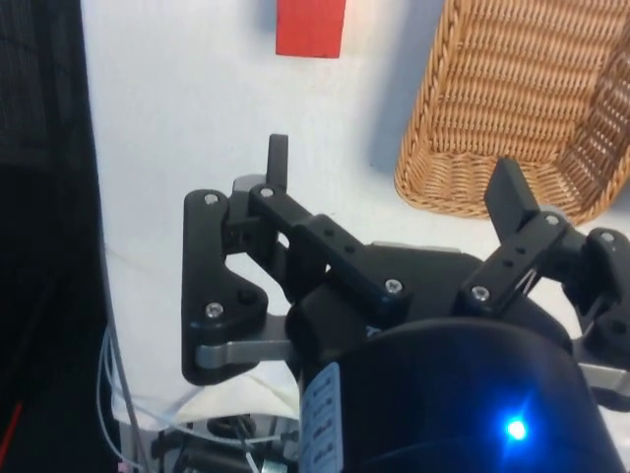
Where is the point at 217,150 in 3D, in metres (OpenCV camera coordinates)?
(-0.095, -0.092, 0.571)

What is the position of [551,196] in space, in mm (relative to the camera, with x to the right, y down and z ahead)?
(218, -47, 559)

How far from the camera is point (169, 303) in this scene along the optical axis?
0.709 m

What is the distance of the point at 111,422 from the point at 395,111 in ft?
2.338

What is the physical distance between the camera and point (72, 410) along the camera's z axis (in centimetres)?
105.0

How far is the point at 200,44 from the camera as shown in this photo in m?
0.504

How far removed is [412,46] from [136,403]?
0.609 meters

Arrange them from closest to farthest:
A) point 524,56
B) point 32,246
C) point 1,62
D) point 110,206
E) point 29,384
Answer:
1. point 524,56
2. point 110,206
3. point 29,384
4. point 1,62
5. point 32,246

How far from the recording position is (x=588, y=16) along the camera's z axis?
1.580 feet

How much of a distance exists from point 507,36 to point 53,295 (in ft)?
3.672

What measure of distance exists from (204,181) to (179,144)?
0.152 feet

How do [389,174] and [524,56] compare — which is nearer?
[524,56]

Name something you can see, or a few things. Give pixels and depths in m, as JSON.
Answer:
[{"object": "cube", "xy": [310, 28], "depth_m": 0.443}]

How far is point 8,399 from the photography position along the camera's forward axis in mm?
1028

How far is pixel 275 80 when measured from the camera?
525 mm

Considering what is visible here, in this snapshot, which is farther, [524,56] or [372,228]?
[372,228]

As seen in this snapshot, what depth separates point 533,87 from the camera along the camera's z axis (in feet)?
1.706

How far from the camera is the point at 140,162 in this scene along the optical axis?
1.902ft
